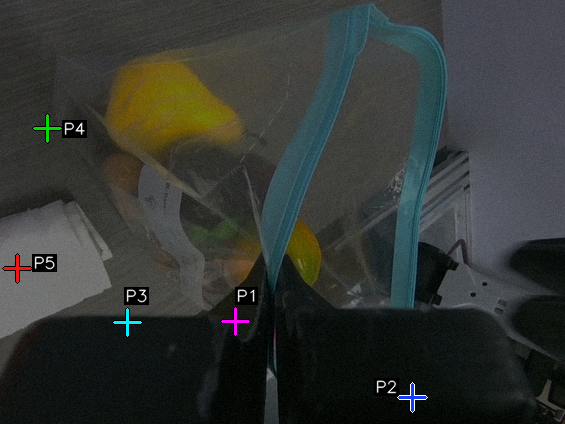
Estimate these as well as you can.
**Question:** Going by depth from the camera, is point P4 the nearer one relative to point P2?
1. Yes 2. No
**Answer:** 2.

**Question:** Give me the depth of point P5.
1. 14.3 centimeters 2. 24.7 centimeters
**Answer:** 2.

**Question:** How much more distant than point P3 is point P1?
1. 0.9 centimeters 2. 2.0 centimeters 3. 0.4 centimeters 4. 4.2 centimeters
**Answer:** 4.

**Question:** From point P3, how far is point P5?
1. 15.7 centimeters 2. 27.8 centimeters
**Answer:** 2.

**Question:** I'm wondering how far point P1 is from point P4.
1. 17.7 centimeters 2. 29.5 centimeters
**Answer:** 2.

